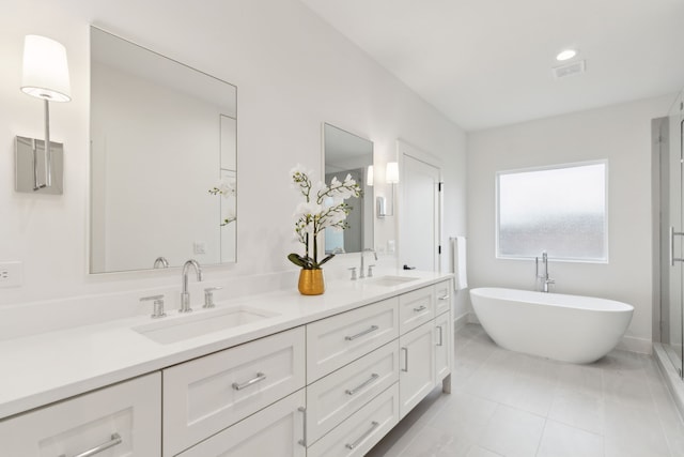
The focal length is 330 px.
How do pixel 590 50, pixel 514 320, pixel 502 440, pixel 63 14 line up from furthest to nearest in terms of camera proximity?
pixel 514 320, pixel 590 50, pixel 502 440, pixel 63 14

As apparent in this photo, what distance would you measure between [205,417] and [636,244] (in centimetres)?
440

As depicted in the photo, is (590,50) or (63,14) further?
(590,50)

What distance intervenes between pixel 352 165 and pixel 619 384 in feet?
9.22

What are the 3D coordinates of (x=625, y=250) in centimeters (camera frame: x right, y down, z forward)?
(310, 25, 357)

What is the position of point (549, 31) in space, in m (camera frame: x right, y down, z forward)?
(1.49, -1.41, 2.34)

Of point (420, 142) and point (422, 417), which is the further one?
point (420, 142)

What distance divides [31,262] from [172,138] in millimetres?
687

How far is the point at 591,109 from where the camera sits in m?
3.75

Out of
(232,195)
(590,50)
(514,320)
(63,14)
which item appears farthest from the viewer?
(514,320)

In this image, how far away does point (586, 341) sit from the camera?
2982 millimetres

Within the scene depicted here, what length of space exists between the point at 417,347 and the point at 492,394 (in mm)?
965

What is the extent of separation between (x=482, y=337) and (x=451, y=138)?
2.47 metres

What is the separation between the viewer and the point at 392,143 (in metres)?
2.99

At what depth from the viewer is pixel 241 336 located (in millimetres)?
1028

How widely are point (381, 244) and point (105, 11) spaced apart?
222 cm

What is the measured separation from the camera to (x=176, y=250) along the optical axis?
1445 mm

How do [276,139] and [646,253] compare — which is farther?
[646,253]

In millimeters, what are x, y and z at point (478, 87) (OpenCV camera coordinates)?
(1347, -1394, 3227)

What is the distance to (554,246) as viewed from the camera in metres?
4.05

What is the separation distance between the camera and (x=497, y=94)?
340cm

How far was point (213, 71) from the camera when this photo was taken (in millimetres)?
1608

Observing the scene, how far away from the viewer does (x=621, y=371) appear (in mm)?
2924
